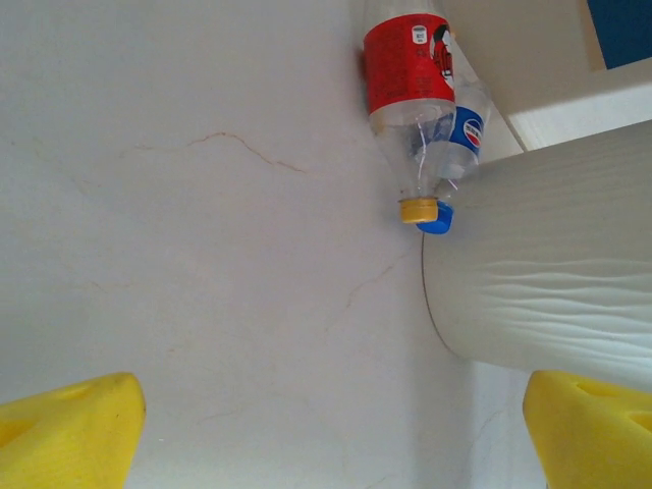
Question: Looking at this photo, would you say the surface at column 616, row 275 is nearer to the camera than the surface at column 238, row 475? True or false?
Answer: False.

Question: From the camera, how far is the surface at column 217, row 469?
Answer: 8.8 in.

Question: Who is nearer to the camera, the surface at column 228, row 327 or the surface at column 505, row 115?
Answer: The surface at column 228, row 327.

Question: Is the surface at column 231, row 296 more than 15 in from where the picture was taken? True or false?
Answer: False.

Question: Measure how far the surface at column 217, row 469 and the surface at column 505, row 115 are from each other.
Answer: 23.3 in.

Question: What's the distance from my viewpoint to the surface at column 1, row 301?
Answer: 6.3 in.

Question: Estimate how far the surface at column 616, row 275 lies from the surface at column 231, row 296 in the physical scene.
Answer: 10.1 in.

